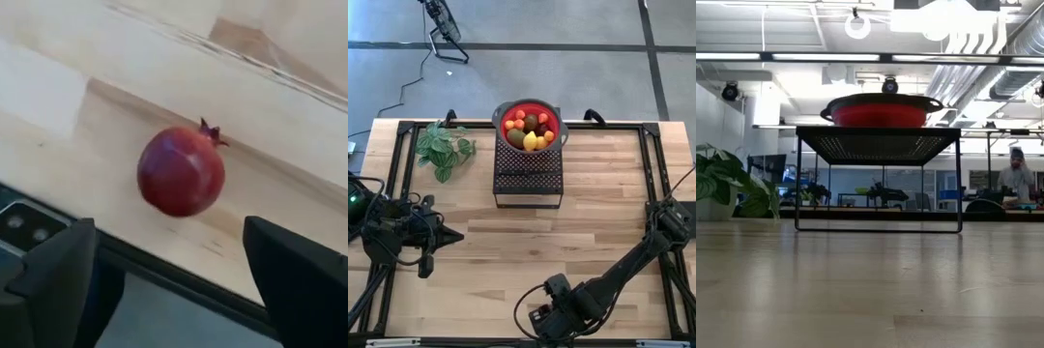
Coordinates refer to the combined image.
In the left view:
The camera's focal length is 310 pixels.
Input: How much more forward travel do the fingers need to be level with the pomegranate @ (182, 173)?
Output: About 0.050 m.
